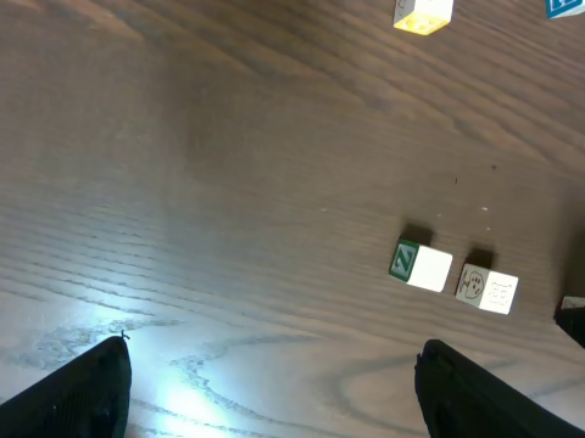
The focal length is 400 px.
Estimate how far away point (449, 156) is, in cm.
31.9
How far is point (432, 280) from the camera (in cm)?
29.3
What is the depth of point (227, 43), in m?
0.269
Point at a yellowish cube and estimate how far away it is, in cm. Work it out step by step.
Location: (413, 22)
Edge pixels: (395, 17), (450, 17)
Apparent size = 450 − 395 = 55 px
Real size ≈ 3.7 cm
Distance = focal length × real size ÷ apparent size = 400 × 3.7 ÷ 55 = 26.9 cm
